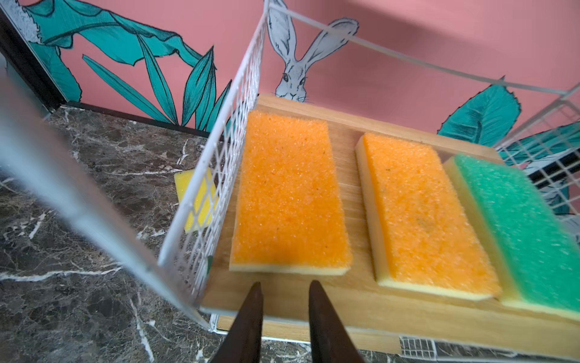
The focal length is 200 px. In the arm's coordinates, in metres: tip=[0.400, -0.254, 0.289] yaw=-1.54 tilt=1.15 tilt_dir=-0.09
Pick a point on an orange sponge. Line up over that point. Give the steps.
Orange sponge: at (291, 236)
Where the gripper would land: (274, 300)
Offset right in the picture: about 0.005 m
Offset up in the picture: about 0.028 m
Picture right, in the arm's axes = (cos(yaw), sin(yaw)) = (cos(-1.54), sin(-1.54)) = (0.031, -1.000)
Picture up, in the arm's axes = (-sin(yaw), cos(yaw)) = (1.000, 0.031)
Move = offset right * picture right + offset up * picture up = 0.005 * (0.031, -1.000) + 0.028 * (1.000, 0.031) = (0.028, -0.004) m
New position = tip + move = (0.400, -0.254) + (0.028, -0.004) = (0.428, -0.258) m
Length of the move = sqrt(0.028^2 + (-0.004)^2) = 0.028 m
Lined up before moving (within 0.02 m)? 0.028 >= 0.02, so no
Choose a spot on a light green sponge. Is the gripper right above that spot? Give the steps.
Light green sponge: at (512, 209)
Where the gripper would land: (274, 300)
Offset right in the picture: about 0.184 m
Offset up in the picture: about 0.060 m
Picture right, in the arm's axes = (cos(yaw), sin(yaw)) = (cos(-1.54), sin(-1.54)) = (0.031, -1.000)
Picture up, in the arm's axes = (-sin(yaw), cos(yaw)) = (1.000, 0.031)
Move = offset right * picture right + offset up * picture up = 0.184 * (0.031, -1.000) + 0.060 * (1.000, 0.031) = (0.066, -0.182) m
New position = tip + move = (0.400, -0.254) + (0.066, -0.182) = (0.466, -0.436) m
Length of the move = sqrt(0.066^2 + (-0.182)^2) = 0.194 m
Lined up (within 0.02 m)? 0.194 >= 0.02, so no
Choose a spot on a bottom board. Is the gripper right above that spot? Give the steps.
Bottom board: at (371, 306)
Where the gripper would land: (274, 300)
Offset right in the picture: about 0.058 m
Offset up in the picture: about -0.002 m
Picture right, in the arm's axes = (cos(yaw), sin(yaw)) = (cos(-1.54), sin(-1.54)) = (0.031, -1.000)
Picture up, in the arm's axes = (-sin(yaw), cos(yaw)) = (1.000, 0.031)
Move = offset right * picture right + offset up * picture up = 0.058 * (0.031, -1.000) + (-0.002) * (1.000, 0.031) = (0.000, -0.058) m
New position = tip + move = (0.400, -0.254) + (0.000, -0.058) = (0.400, -0.312) m
Length of the move = sqrt(0.000^2 + (-0.058)^2) = 0.058 m
Lined up (within 0.02 m)? 0.058 >= 0.02, so no
